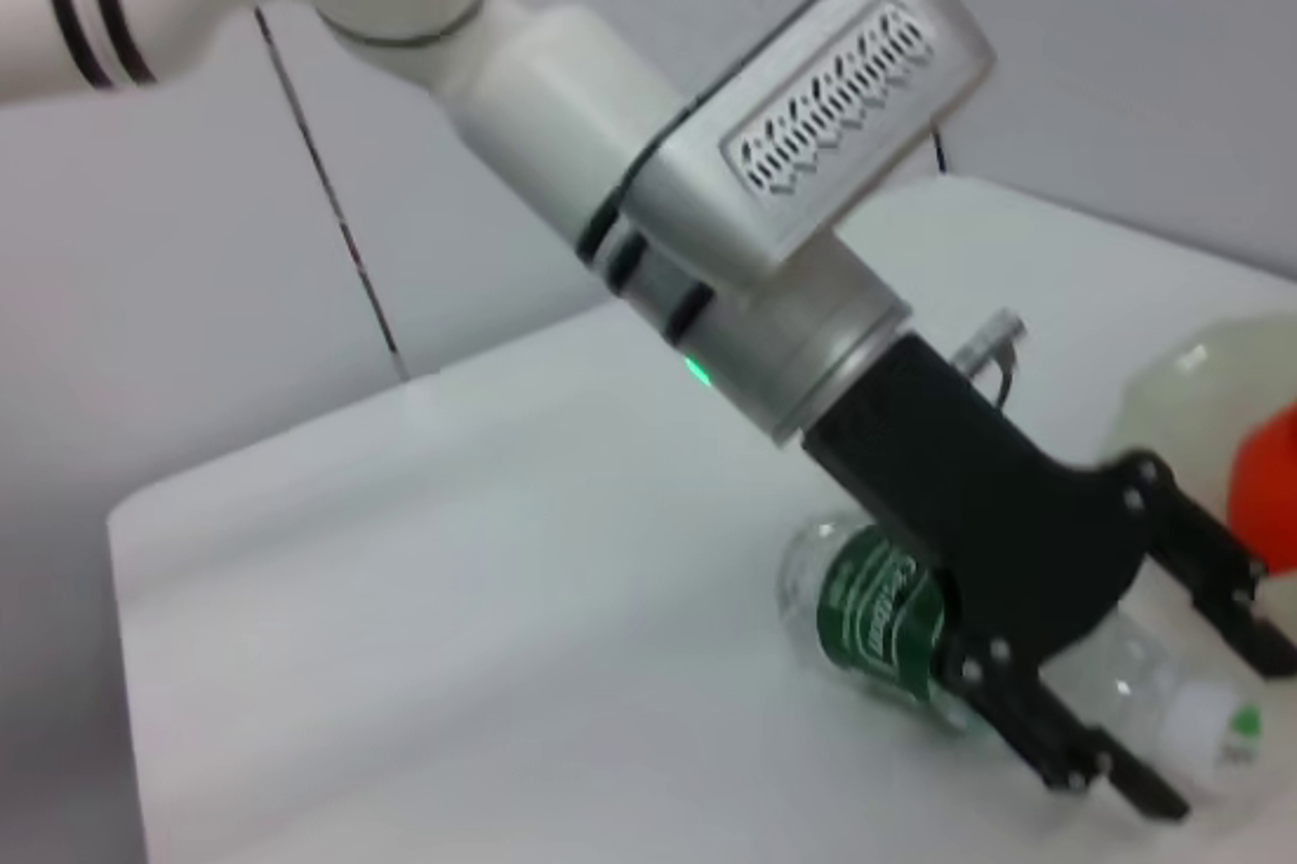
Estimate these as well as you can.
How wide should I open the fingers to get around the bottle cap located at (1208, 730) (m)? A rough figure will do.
0.03
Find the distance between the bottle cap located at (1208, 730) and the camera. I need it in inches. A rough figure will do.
17
